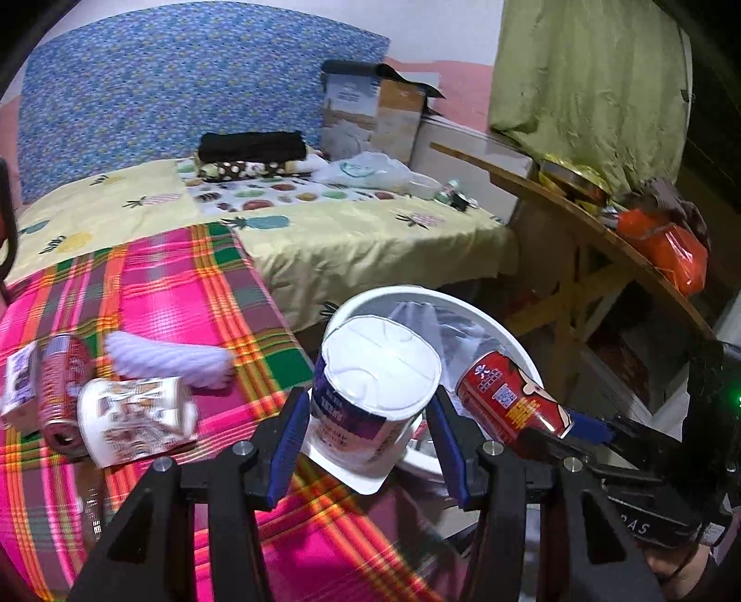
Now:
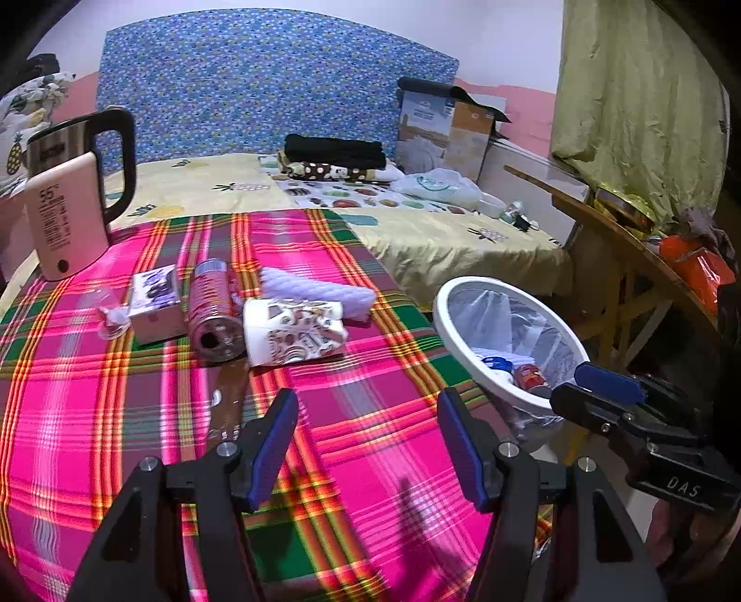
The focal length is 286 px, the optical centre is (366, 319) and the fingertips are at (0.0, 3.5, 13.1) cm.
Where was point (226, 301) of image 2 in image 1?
[61, 398]
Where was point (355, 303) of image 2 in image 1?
[200, 372]
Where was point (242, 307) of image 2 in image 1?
[78, 402]
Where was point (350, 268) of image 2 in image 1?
[222, 304]
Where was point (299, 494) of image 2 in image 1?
out of view
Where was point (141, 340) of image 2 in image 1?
[24, 431]
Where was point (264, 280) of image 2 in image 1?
[110, 351]
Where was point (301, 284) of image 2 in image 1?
[145, 352]
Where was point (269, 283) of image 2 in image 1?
[114, 353]
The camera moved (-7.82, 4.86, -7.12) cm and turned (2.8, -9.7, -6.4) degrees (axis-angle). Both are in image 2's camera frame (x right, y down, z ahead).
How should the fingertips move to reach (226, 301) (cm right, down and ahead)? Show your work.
Match in image 1: (61, 398)
Lens distortion: too large to triangulate
Estimated depth ≈ 19.7 cm
Right of the camera ≈ -10.6 cm
Down from the camera ≈ -1.4 cm
From the fingertips = (right, down, depth) − fingertips = (-10.6, -1.4, 19.7) − (0.0, 3.5, 13.1) = (-10.6, -4.9, 6.6) cm
Would the fingertips close on that exact spot? no
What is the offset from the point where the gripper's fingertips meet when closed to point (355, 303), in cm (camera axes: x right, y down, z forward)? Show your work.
Match in image 1: (200, 372)
Lens distortion: too large to triangulate
Estimated depth ≈ 25.9 cm
Right of the camera = (x − centre x) × depth / focal length = (355 − 366) × 25.9 / 286 = -1.0 cm
Down from the camera = (y − centre y) × depth / focal length = (303 − 319) × 25.9 / 286 = -1.4 cm
From the fingertips = (right, down, depth) − fingertips = (-1.0, -1.4, 25.9) − (0.0, 3.5, 13.1) = (-1.0, -4.9, 12.8) cm
Would the fingertips close on that exact spot? no
